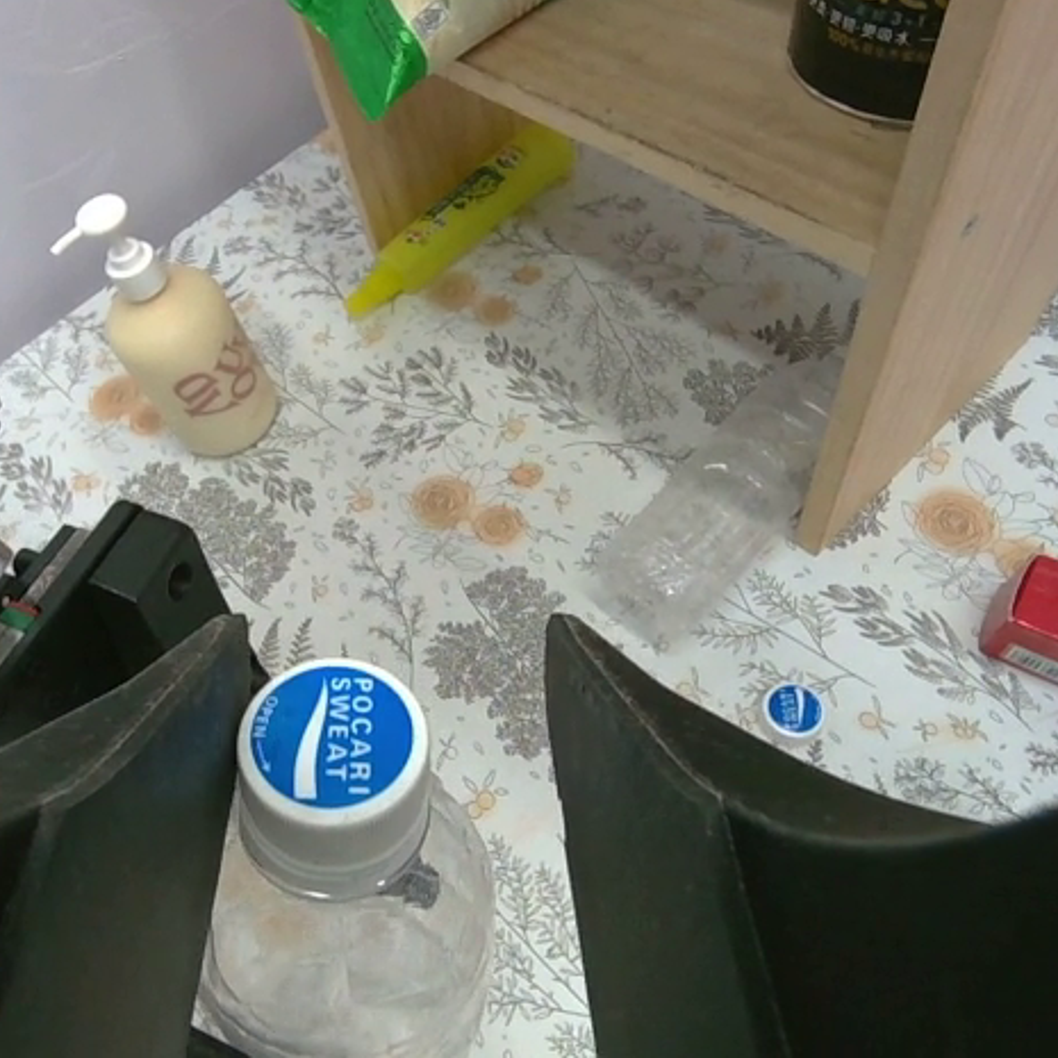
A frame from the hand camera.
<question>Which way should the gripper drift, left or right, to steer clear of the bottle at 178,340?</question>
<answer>Right.</answer>
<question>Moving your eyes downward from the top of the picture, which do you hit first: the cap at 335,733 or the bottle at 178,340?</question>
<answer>The bottle.</answer>
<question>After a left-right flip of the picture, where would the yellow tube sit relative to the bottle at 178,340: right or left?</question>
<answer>Left.</answer>
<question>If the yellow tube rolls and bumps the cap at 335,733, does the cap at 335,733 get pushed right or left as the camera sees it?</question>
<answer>Left.</answer>
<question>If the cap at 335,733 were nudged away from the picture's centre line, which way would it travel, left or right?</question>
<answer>Left.</answer>
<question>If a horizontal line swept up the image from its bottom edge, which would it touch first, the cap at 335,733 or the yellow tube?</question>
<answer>The cap.</answer>
